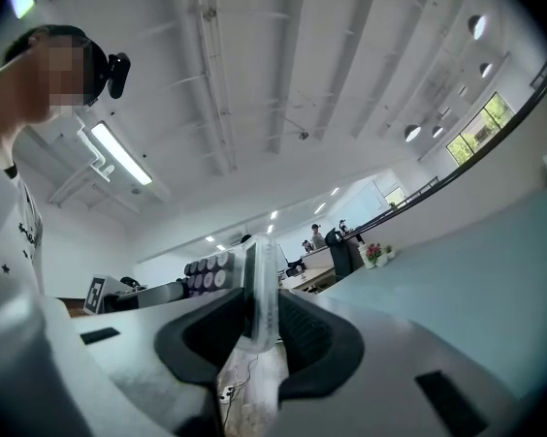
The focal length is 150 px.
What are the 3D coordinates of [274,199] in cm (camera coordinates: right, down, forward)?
(3.3, -42.0, 313.9)

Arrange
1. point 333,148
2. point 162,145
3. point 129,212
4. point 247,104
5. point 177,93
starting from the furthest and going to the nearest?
point 333,148, point 129,212, point 247,104, point 162,145, point 177,93

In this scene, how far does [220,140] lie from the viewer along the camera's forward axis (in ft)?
7.518

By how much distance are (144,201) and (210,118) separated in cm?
230.4

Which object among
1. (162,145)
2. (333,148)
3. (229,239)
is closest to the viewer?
(162,145)

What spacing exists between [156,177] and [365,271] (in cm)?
311.7

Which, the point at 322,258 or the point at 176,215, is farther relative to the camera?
the point at 176,215

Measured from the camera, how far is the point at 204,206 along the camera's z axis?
2.879m

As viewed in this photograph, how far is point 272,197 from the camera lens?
3.141 metres

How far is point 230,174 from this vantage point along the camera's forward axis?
10.395ft

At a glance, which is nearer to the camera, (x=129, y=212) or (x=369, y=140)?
(x=129, y=212)

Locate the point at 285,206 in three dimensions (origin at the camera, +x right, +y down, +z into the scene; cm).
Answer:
(26.5, -25.2, 316.3)

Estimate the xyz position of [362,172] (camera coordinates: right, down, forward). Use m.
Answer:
(2.489, -1.254, 3.659)

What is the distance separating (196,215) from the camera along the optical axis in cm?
281.0

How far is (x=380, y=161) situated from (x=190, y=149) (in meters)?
5.230

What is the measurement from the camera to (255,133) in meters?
2.771

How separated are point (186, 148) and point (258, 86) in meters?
1.648

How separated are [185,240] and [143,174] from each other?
152.8cm

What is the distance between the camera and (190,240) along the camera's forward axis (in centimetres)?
265.5

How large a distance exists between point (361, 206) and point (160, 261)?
693.2 centimetres

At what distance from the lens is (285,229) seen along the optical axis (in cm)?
580.8

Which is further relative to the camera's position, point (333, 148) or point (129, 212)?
point (333, 148)

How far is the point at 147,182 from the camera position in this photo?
5.614 feet
